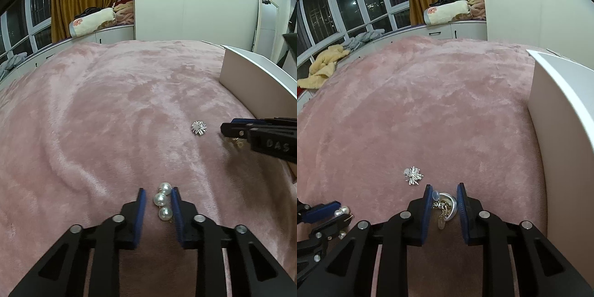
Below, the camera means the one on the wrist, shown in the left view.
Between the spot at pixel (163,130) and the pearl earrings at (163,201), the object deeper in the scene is the spot at pixel (163,130).
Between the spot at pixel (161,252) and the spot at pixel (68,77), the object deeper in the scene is the spot at pixel (68,77).
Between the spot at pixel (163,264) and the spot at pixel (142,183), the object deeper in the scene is the spot at pixel (142,183).
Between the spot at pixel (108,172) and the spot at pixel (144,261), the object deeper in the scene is the spot at pixel (108,172).
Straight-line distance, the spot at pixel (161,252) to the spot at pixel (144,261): 16mm.
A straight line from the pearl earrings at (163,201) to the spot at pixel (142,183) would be 25mm long.
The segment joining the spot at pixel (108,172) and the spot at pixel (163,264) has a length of 95mm.
